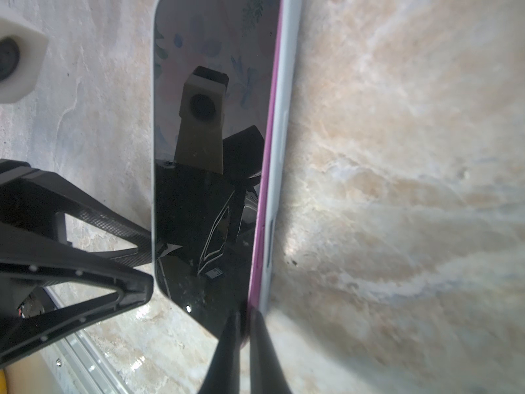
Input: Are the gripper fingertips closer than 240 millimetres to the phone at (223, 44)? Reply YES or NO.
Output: YES
